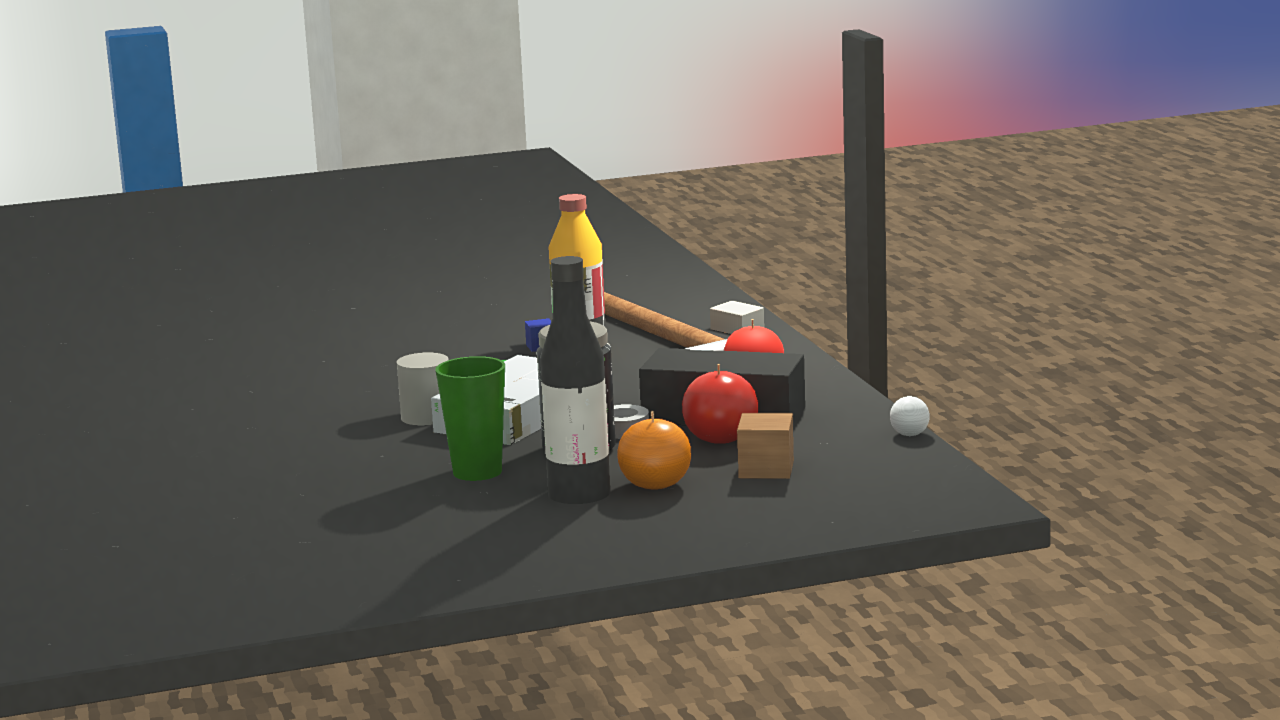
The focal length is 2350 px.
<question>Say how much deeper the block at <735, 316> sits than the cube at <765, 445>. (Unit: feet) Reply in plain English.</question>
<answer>Subtracting the depth of the cube at <765, 445> from that of the block at <735, 316> gives 1.5 feet.</answer>
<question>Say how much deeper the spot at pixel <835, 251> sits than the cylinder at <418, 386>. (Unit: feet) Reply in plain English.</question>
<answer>Subtracting the depth of the cylinder at <418, 386> from that of the spot at pixel <835, 251> gives 12.4 feet.</answer>
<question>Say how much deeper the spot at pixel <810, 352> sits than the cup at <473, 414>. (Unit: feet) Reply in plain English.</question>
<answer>Subtracting the depth of the cup at <473, 414> from that of the spot at pixel <810, 352> gives 1.2 feet.</answer>
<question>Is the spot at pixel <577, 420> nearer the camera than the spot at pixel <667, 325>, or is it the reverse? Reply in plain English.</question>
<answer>Depth-wise, of the spot at pixel <577, 420> and the spot at pixel <667, 325>, the nearer is the spot at pixel <577, 420>.</answer>
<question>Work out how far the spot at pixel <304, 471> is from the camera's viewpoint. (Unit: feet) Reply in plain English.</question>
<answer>The distance from the camera to the spot at pixel <304, 471> is 7.7 feet.</answer>
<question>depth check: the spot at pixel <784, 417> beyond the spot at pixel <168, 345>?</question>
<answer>no</answer>
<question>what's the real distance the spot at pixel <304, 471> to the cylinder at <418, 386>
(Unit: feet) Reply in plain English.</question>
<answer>Between the spot at pixel <304, 471> and the cylinder at <418, 386>, the distance is 0.6 feet.</answer>
